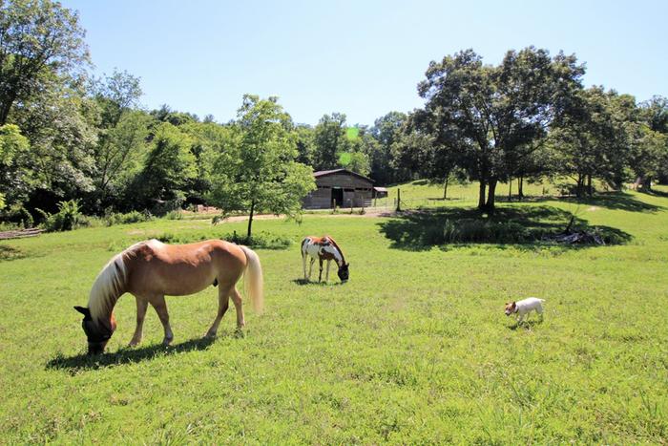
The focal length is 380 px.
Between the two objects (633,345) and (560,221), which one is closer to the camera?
(633,345)

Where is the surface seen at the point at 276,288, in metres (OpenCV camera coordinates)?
(-1.80, 2.05, 11.70)

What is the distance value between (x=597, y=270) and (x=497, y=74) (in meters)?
24.2

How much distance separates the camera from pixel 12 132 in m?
16.3

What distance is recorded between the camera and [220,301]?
738 centimetres

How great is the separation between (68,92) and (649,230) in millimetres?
43312

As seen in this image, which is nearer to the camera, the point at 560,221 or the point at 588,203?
the point at 560,221

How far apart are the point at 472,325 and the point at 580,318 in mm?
2657

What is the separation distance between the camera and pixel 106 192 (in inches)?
1631

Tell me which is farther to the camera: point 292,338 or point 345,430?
point 292,338

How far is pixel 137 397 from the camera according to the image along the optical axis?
4.90 m

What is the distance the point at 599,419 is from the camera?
14.5 feet

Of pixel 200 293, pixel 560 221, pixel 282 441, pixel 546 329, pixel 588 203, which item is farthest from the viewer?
pixel 588 203

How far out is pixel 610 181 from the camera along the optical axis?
53.8m

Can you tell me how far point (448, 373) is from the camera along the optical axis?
18.0 ft

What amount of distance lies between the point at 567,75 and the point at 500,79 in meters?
5.15

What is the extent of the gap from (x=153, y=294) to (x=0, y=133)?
1825cm

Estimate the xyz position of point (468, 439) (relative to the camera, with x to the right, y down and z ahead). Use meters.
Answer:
(1.44, 2.33, 4.04)

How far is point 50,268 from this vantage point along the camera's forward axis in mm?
16578

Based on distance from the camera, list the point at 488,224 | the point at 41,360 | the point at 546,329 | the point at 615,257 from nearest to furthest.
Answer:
the point at 41,360, the point at 546,329, the point at 615,257, the point at 488,224

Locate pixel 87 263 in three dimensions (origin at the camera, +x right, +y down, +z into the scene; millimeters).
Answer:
(-11709, 1902, 17812)

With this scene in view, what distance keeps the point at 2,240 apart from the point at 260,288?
27.8m

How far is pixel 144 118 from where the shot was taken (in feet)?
146
